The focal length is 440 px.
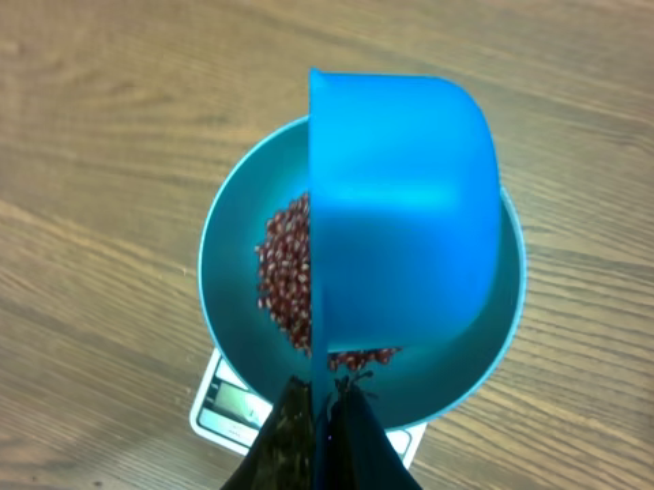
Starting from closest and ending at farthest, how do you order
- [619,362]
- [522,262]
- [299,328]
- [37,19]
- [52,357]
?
1. [522,262]
2. [299,328]
3. [619,362]
4. [52,357]
5. [37,19]

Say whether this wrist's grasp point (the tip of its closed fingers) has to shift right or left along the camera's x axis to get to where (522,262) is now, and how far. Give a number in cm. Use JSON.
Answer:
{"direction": "right", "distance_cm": 9.5}

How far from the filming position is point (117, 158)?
0.34 metres

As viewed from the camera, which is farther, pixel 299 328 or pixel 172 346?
pixel 172 346

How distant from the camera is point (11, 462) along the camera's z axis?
1.081ft

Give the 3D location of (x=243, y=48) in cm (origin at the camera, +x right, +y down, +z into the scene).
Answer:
(-6.5, -15.4, 34.4)

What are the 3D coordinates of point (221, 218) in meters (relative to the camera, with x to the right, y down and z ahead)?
(-0.056, -0.014, 0.237)

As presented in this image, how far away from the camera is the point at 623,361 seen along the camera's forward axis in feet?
1.01

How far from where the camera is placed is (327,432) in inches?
2.95

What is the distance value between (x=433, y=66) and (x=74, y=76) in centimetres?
28.3

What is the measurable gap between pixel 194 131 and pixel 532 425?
0.33m

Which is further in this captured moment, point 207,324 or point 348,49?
point 348,49

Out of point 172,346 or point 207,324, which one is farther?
point 172,346

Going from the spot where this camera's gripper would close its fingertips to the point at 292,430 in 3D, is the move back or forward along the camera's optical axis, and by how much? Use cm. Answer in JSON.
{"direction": "back", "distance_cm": 2.7}

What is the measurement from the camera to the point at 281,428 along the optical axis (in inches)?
2.71

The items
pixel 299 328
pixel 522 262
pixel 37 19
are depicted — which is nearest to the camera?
pixel 522 262

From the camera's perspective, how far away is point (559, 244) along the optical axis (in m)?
0.32

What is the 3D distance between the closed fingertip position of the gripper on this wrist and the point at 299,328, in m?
0.18

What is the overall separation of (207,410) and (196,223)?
13.5 centimetres

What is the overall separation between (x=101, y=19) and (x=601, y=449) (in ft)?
1.63

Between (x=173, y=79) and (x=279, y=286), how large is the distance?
0.19 metres

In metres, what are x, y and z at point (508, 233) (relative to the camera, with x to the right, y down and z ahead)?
(0.093, -0.006, 0.225)

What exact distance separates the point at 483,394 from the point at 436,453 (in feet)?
0.18

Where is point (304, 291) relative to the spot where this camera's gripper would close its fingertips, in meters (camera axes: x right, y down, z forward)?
(-0.015, -0.005, 0.180)

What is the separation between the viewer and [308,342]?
0.27 m

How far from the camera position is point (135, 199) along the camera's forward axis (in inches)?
13.38

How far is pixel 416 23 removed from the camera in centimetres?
33.7
